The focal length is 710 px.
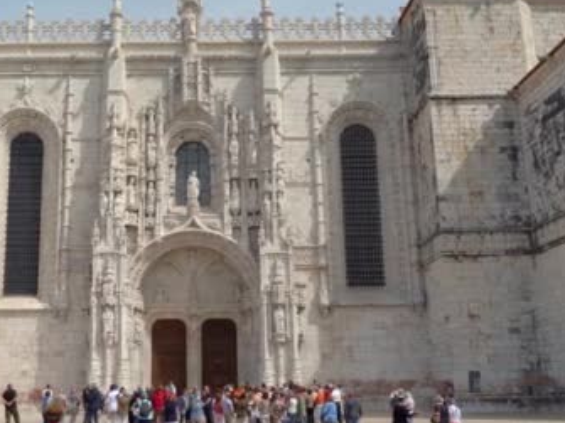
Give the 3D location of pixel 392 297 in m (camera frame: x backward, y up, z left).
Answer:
(-27.08, -3.21, -4.04)

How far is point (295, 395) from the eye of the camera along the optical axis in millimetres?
20078

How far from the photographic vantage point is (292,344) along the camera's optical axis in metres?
25.2

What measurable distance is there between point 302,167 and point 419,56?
20.3ft

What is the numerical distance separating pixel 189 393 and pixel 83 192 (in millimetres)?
9801

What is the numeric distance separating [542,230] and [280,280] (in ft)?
29.5

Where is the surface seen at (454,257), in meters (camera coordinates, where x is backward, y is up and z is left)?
(-25.41, -1.58, -5.89)

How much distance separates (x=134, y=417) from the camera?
18.3 metres

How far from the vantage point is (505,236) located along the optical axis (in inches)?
1012

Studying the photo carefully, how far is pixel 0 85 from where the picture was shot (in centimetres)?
2769

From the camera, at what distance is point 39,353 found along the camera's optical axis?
2518cm

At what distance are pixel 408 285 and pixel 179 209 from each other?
9051 mm

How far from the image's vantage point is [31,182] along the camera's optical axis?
27.5 metres

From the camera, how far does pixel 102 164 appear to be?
2662 centimetres

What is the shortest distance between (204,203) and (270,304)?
16.5 feet

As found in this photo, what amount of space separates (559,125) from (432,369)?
9393 millimetres

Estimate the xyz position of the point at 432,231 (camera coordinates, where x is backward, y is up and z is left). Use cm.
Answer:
(-2606, -72, -529)

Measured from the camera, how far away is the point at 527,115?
2645 cm
